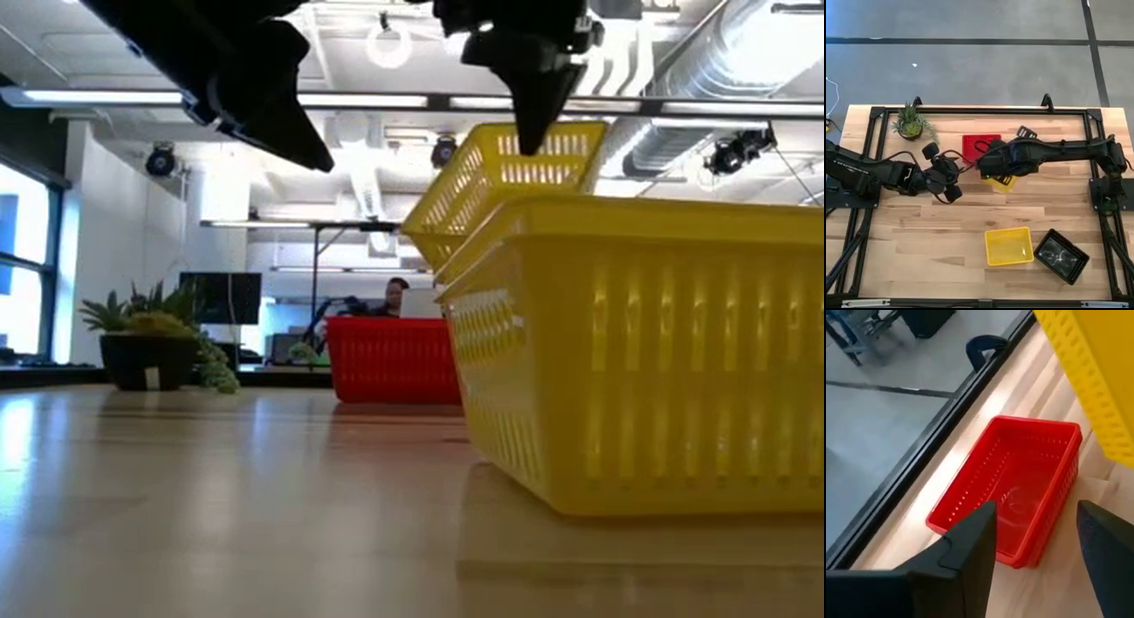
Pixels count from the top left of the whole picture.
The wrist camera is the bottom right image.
The arm's lateral step to align the jaws with the red basket at (1009,489) is 1.8 centimetres to the left.
The axial distance from the jaws to the red basket at (1009,489) is 21.5 centimetres.
